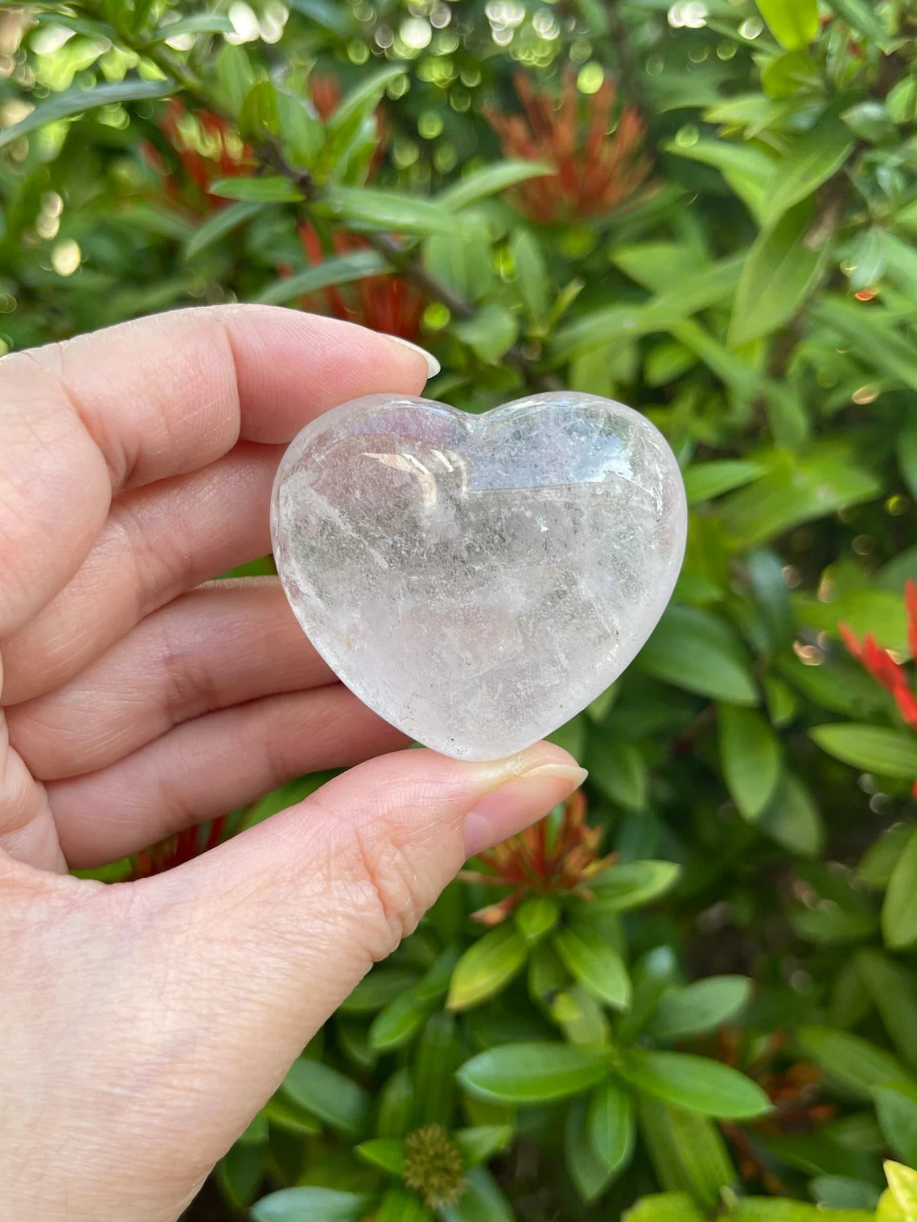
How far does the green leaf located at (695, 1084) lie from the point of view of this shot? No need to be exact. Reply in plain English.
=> It's roughly 35 cm from the lens.
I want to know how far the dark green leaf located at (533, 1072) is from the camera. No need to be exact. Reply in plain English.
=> Approximately 34 cm.
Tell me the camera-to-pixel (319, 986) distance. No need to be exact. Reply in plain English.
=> Looks like 30 cm.
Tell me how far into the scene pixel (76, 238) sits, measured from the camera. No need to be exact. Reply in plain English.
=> Close to 46 cm.
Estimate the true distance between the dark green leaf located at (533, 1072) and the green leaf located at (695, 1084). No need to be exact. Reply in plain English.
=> Approximately 4 cm.
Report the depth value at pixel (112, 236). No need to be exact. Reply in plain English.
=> I'd say 48 cm.
